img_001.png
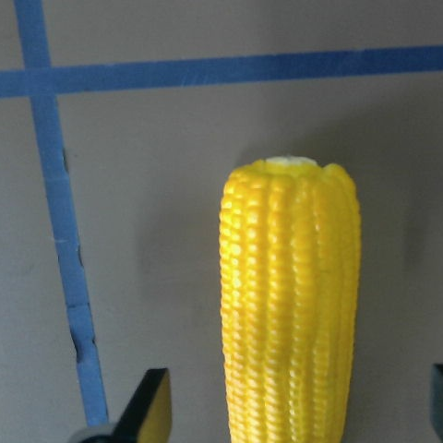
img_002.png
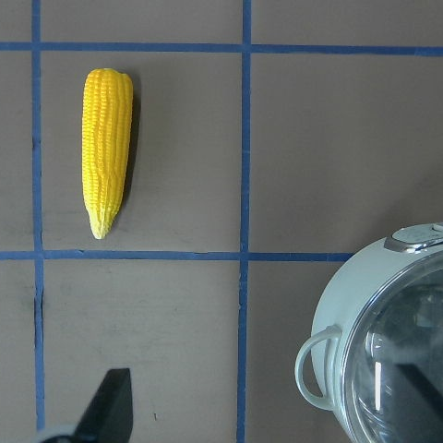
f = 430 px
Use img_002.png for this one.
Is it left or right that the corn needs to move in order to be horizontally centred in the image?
right

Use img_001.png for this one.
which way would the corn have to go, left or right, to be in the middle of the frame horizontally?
left

